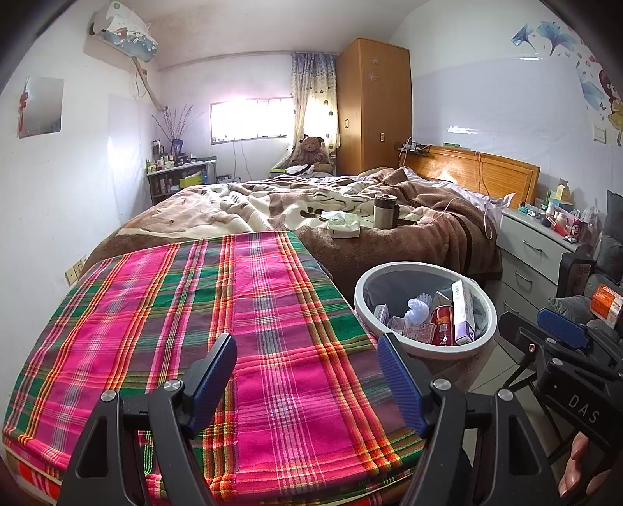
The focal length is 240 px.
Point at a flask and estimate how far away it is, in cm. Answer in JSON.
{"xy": [385, 210], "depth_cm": 79.1}
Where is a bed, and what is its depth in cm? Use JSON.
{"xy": [350, 202], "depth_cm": 95.9}
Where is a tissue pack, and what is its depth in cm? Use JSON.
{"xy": [343, 225], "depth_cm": 72.5}
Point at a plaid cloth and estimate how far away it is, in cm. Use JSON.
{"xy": [218, 318], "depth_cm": 30.6}
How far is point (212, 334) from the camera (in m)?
0.28
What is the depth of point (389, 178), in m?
1.43
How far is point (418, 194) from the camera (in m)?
1.23
